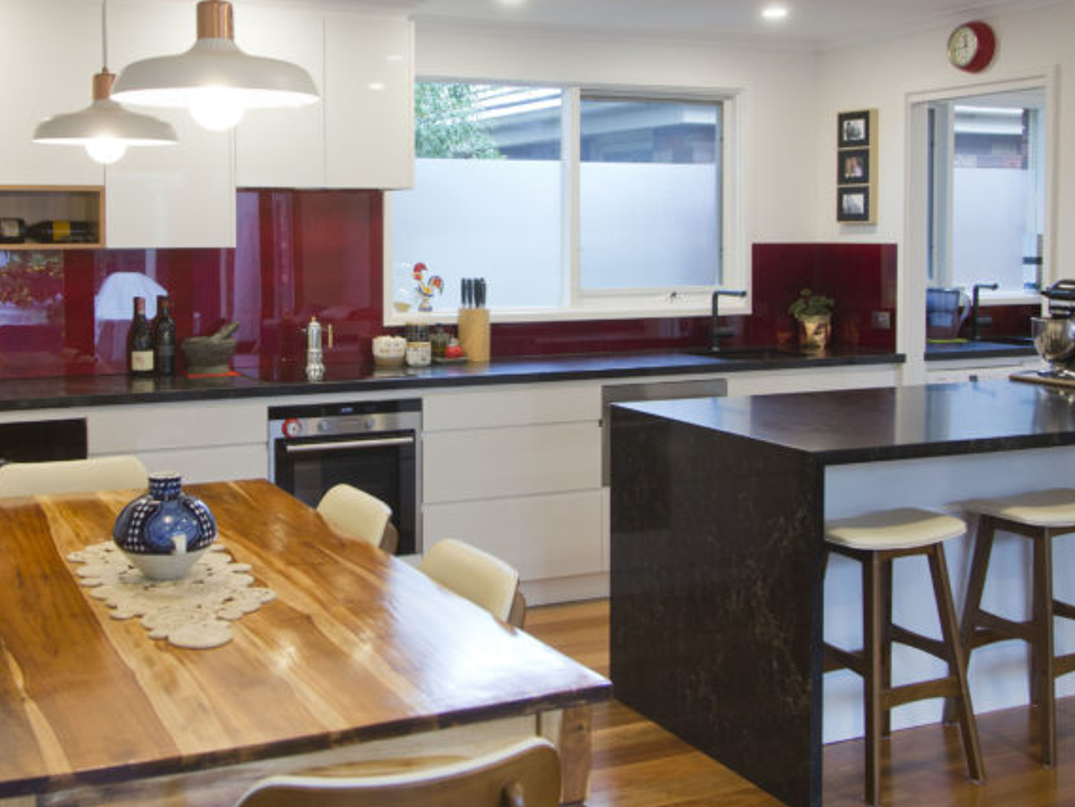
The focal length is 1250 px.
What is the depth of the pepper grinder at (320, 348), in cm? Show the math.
Opposite edges: (316, 315), (315, 382)
Real span ≈ 26.5 cm
Span in the image = √((316 - 315)² + (382 - 315)²) = 67 px
Distance from the camera = focal length × real span / span in the image = 1250 × 26.5 / 67 = 494.4 cm
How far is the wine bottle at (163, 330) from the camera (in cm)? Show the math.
Opposite edges: (164, 294), (164, 376)
Real span ≈ 32.1 cm
Span in the image = 376 - 294 = 82 px
Distance from the camera = focal length × real span / span in the image = 1250 × 32.1 / 82 = 489.3 cm
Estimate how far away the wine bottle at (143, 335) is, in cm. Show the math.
Opposite edges: (134, 297), (143, 375)
Real span ≈ 30.1 cm
Span in the image = √((143 - 134)² + (375 - 297)²) = 79 px
Distance from the camera = focal length × real span / span in the image = 1250 × 30.1 / 79 = 476.3 cm
